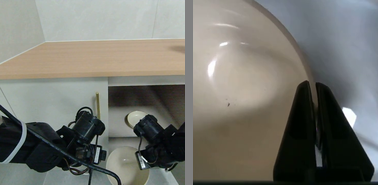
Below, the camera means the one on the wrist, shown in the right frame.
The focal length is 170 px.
I need to know: is point (324, 74) over 30cm from the camera?
Yes.
Looking from the camera, how much further away is point (349, 84) than point (366, 19)?
About 8.7cm.
Can you tell how far point (333, 44) is from the camera?
About 53.8cm.
Under 30cm from the camera, point (292, 17)?
No.
